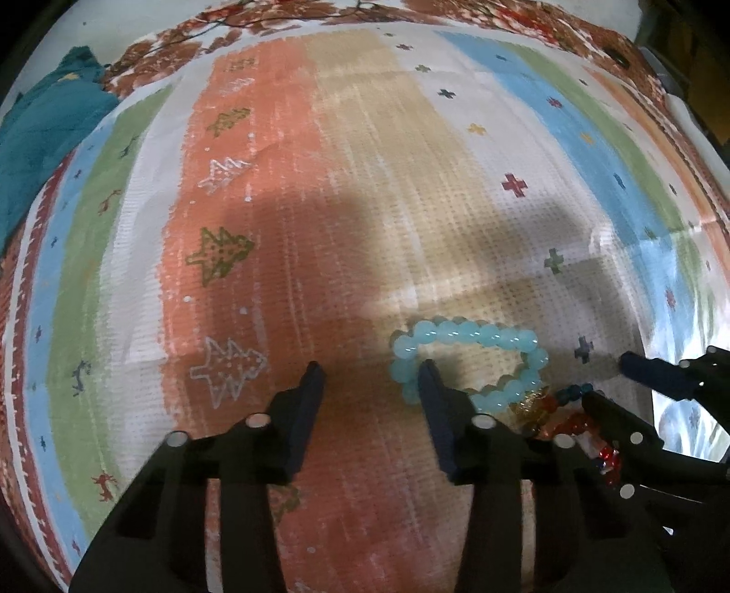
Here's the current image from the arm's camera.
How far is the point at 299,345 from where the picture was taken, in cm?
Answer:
12.7 centimetres.
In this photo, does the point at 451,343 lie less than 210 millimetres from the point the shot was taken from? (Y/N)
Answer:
Y.
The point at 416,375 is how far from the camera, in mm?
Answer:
121 millimetres.
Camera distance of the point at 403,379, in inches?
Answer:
4.8 inches.
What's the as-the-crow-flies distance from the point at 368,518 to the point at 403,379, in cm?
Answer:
7.0 centimetres.
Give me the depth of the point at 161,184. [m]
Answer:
0.160 metres.
